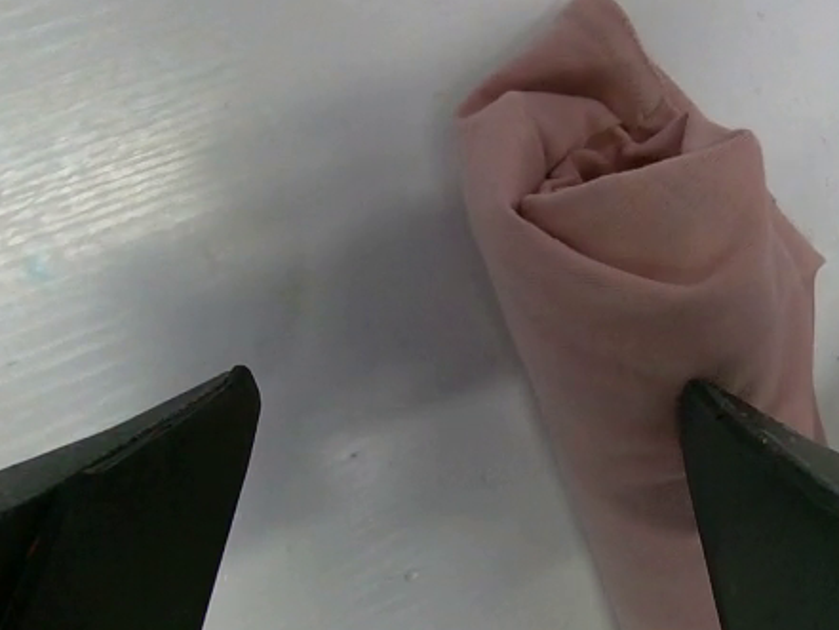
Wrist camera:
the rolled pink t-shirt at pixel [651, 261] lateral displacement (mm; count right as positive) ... 35
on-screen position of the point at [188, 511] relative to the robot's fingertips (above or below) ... below
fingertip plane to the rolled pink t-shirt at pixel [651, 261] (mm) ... 14
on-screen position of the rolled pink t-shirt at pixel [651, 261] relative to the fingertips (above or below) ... above
